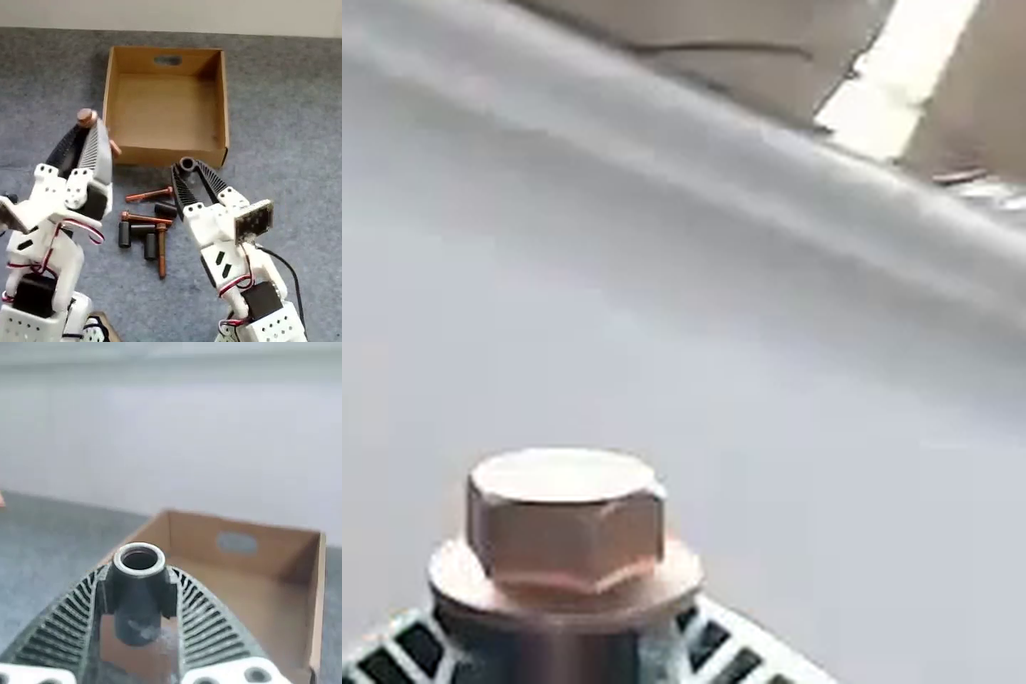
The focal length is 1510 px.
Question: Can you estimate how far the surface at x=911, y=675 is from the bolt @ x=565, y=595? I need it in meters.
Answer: ~0.511 metres.

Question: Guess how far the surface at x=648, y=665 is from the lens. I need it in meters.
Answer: ~0.110 metres.

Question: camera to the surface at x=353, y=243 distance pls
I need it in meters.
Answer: ~0.461 metres.

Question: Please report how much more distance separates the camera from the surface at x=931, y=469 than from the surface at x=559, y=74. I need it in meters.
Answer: ~0.118 metres.

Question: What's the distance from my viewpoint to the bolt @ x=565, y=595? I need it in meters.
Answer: ~0.113 metres.

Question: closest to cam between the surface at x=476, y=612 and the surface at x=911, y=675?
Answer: The surface at x=476, y=612.

